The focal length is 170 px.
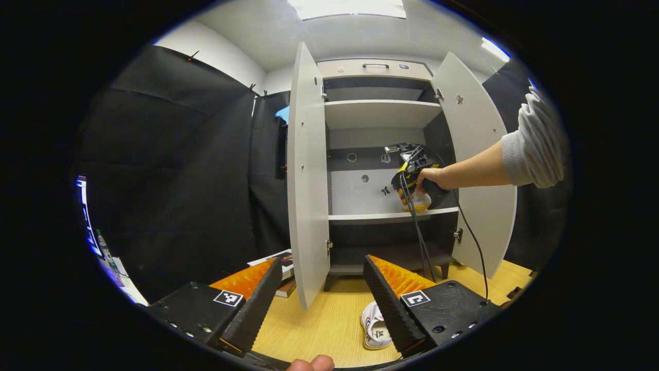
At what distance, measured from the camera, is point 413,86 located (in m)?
0.493

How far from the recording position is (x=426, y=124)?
23.72 inches

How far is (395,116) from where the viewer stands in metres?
0.571

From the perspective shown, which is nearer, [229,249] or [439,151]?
[439,151]

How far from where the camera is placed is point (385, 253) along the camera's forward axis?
1.793 ft

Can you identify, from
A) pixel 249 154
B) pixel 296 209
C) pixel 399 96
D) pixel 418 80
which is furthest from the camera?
pixel 249 154

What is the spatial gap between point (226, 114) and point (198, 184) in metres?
0.475

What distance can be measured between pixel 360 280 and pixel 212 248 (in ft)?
2.266

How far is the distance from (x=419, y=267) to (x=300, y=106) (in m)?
0.584

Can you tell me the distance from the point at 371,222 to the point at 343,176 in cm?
25.9

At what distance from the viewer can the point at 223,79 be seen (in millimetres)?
616

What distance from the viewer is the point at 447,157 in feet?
1.557

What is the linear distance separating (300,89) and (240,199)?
75.9cm

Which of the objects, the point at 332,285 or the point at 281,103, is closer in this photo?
the point at 332,285

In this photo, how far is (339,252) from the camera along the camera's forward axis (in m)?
0.586

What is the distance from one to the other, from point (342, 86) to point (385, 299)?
0.734 meters

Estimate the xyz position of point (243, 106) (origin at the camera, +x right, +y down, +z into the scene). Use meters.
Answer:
(-0.545, -0.588, 0.827)

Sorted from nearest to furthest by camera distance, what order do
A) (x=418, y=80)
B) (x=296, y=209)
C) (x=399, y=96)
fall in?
(x=296, y=209)
(x=418, y=80)
(x=399, y=96)

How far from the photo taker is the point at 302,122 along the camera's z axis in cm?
28.9

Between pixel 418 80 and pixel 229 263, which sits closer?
pixel 418 80

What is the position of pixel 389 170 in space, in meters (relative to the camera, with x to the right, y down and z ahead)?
(0.272, -0.085, 0.692)

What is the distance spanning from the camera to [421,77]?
42.7 centimetres

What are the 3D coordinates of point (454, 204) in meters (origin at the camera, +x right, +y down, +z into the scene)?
(0.430, 0.066, 0.438)
